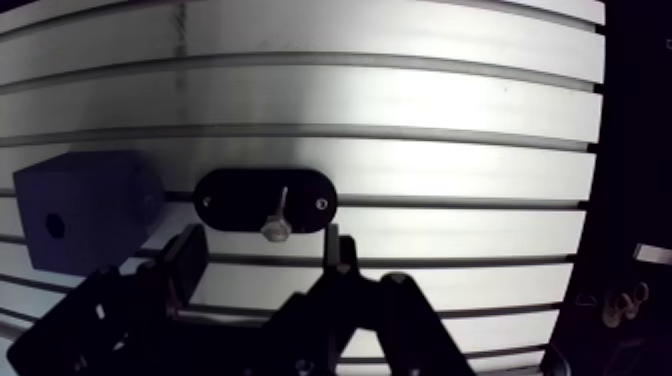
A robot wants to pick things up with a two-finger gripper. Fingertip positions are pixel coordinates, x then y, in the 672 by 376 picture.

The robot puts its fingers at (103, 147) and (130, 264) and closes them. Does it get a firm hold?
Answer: Yes

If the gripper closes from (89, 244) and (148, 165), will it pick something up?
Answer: No

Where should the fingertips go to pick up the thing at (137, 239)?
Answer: [[80, 148], [122, 264]]

